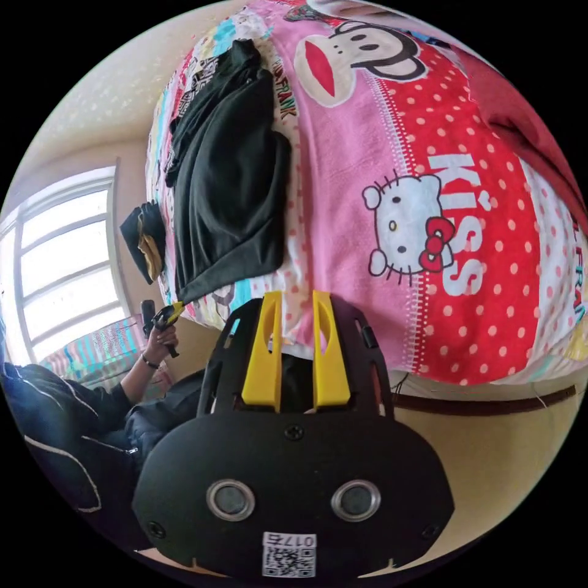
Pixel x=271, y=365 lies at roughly 7.2cm from the camera.
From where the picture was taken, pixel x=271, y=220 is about 17.7cm away.
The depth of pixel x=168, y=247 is 56.7cm.
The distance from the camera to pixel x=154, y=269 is 63.3cm.
